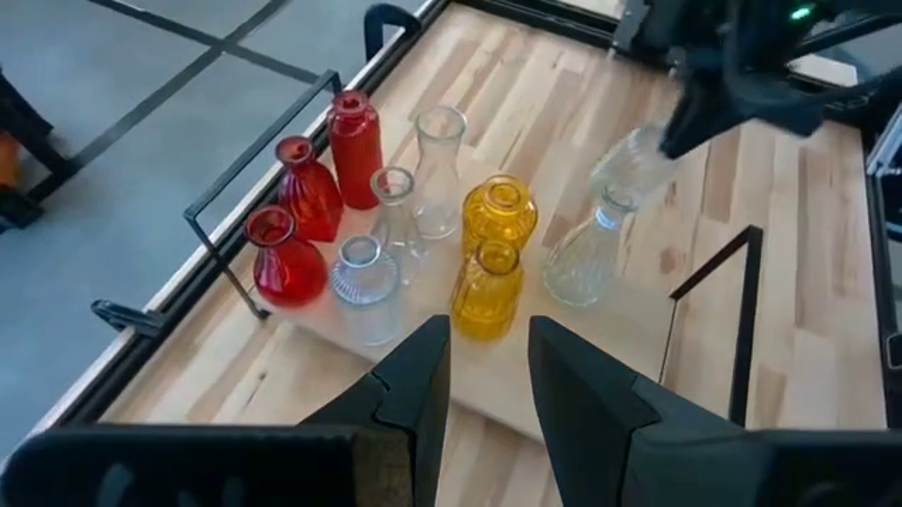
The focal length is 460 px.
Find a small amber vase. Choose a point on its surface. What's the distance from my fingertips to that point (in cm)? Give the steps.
Where the fingertips would meet: pixel (496, 337), depth: about 11.0 cm
Small amber vase: pixel (489, 276), depth: about 37.2 cm
Forward = object depth - fingertip depth = 37.2 - 11.0 = 26.2 cm
Right of the fingertips: about 1.9 cm
Down from the fingertips: about -0.3 cm
Distance = sqrt(forward^2 + right^2 + down^2) = sqrt(26.2^2 + 1.9^2 + (-0.3)^2) = 26.3 cm
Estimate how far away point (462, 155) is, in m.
0.643
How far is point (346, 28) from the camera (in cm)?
224.0
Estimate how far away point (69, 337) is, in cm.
133.0
